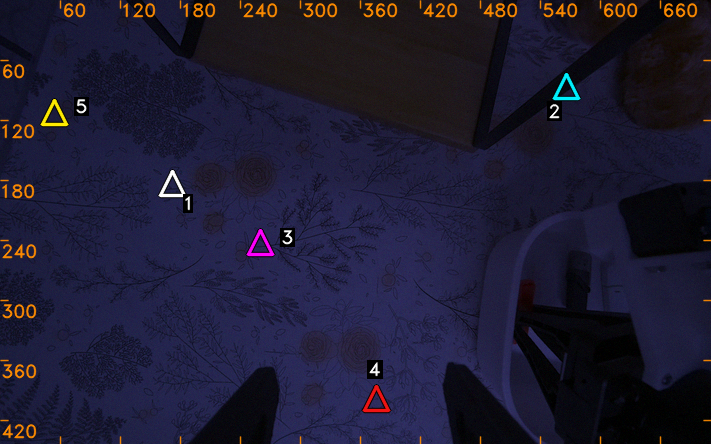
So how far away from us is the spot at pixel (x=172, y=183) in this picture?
0.243 meters.
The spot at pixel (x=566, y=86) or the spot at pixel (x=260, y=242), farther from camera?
The spot at pixel (x=260, y=242).
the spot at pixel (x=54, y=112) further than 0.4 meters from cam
No.
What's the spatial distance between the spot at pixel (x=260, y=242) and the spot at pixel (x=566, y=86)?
0.244 meters.
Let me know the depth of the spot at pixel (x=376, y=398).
0.241 meters.
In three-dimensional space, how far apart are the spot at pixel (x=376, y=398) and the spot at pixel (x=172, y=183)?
0.262 meters.
